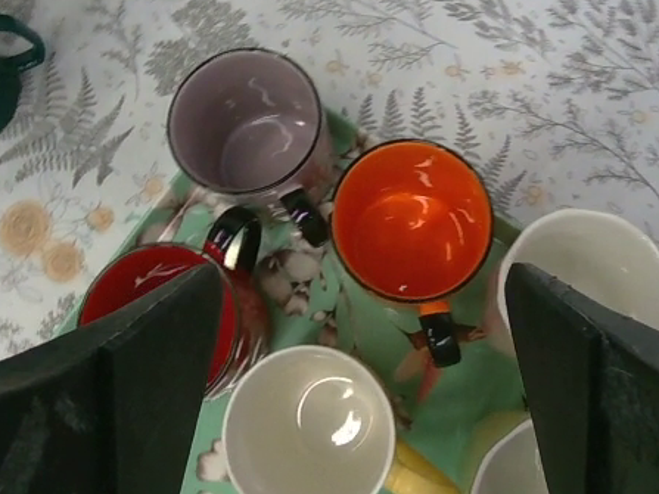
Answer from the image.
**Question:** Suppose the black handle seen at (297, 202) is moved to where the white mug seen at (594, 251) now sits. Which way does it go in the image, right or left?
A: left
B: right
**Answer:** B

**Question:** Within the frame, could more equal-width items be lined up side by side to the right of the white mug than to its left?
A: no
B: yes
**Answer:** A

